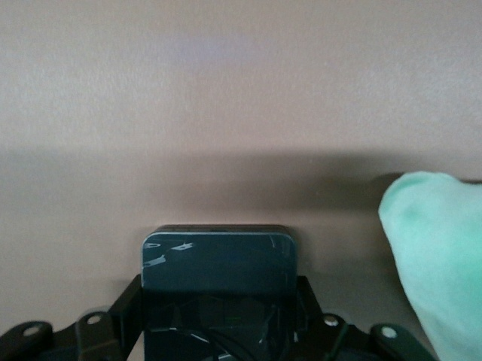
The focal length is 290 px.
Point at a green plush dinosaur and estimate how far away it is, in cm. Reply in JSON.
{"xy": [431, 210], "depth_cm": 11.7}
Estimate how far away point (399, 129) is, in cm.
14.5
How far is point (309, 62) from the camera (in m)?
0.139
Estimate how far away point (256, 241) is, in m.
0.134
